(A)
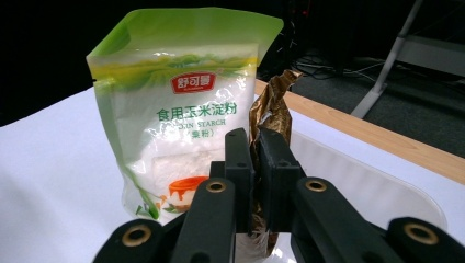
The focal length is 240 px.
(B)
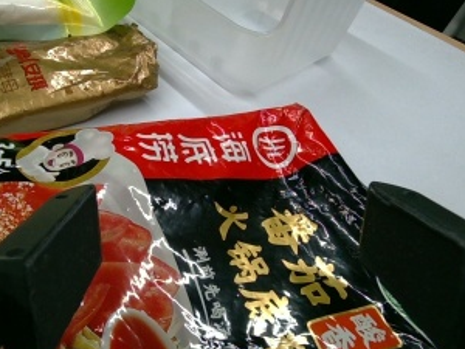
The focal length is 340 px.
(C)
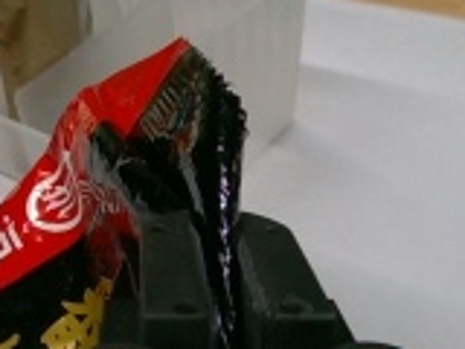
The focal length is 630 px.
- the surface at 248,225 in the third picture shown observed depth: 107 millimetres
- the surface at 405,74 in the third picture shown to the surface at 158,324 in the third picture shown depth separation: 318 millimetres
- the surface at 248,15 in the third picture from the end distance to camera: 192 millimetres
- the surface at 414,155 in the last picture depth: 331 millimetres
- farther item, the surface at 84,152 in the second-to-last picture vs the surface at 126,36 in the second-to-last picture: The surface at 126,36 in the second-to-last picture
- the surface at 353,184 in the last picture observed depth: 317 millimetres
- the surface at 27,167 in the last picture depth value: 317 millimetres
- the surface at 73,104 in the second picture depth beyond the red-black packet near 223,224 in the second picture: 36 millimetres
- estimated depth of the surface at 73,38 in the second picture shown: 212 millimetres
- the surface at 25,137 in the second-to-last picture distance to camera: 146 millimetres
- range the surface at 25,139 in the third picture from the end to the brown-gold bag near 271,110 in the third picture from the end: 400 millimetres
